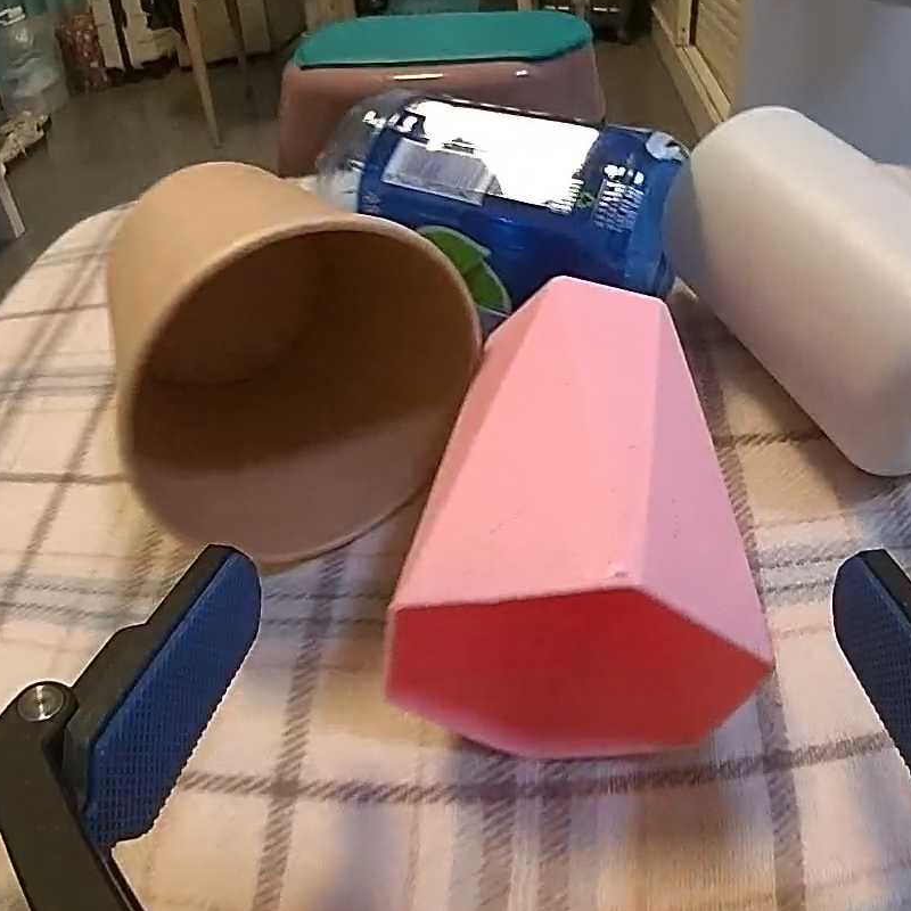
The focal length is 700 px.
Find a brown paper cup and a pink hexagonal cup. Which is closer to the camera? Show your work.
Brown paper cup: at (296, 343), depth ~ 22.2 cm
Pink hexagonal cup: at (574, 606), depth ~ 9.2 cm
Depths: 9.2 < 22.2
Closer to the camera: pink hexagonal cup
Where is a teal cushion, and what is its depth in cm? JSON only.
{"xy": [435, 34], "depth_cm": 66.6}
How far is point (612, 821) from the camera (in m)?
0.12
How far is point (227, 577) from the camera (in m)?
0.10
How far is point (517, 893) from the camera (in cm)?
10.6
